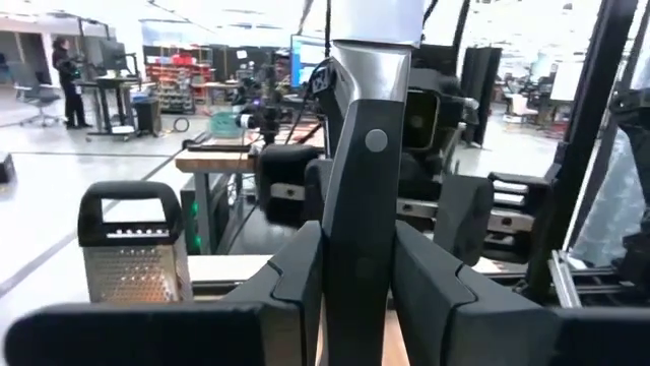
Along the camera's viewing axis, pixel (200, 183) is 1.78 m out.
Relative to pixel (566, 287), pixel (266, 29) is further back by 4.15 m.
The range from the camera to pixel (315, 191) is 0.21 m.
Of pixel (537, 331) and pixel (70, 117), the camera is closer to pixel (537, 331).
